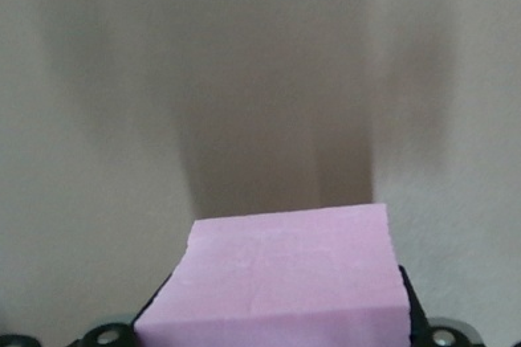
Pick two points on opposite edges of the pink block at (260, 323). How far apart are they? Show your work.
True span ≈ 6.2 cm
Edge pixels: (139, 333), (407, 311)
Apparent span = sqrt((407 - 139)^2 + (333 - 311)^2) = 269 px
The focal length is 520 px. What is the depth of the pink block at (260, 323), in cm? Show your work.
Distance = focal length * true span / apparent span = 520 * 6.2 / 269 = 12.0 cm
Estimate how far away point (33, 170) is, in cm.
19.8
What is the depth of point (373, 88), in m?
0.184
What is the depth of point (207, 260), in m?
0.139
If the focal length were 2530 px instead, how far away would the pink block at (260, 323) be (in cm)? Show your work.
Distance = focal length * true span / apparent span = 2530 * 6.2 / 269 = 58.3 cm
